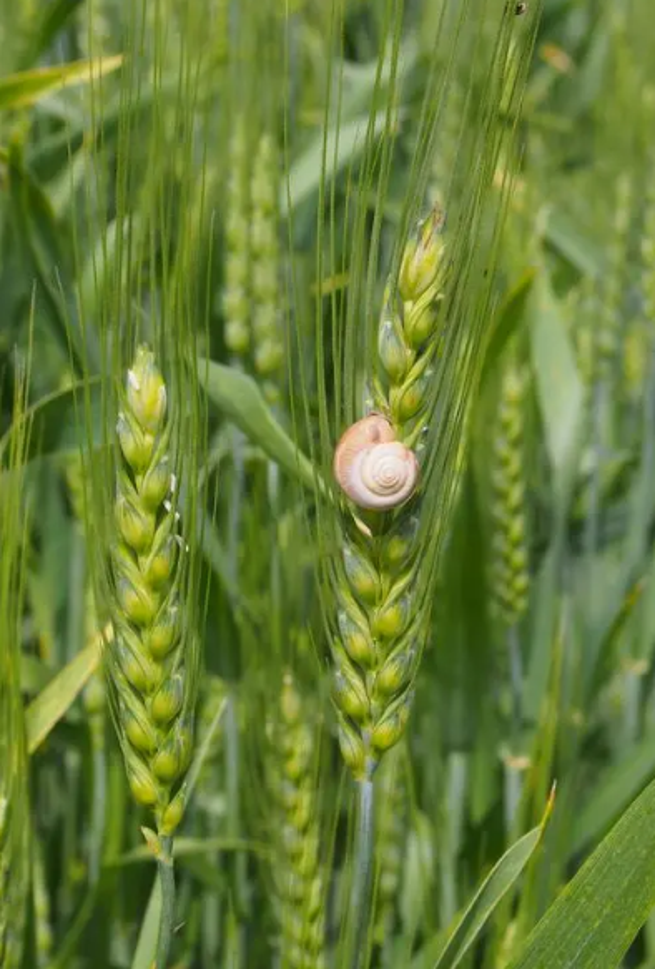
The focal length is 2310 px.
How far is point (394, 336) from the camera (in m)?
0.38
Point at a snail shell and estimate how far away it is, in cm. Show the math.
Position in the image: (374, 466)
Opposite edges: (356, 423), (394, 507)
Size in pixels = √((394 − 356)² + (507 − 423)²) = 92 px
Actual size ≈ 1.5 cm
Depth = focal length × actual size / size in pixels = 2310 × 1.5 / 92 = 37.7 cm
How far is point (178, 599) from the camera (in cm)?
38.2
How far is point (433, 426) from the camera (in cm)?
39.0
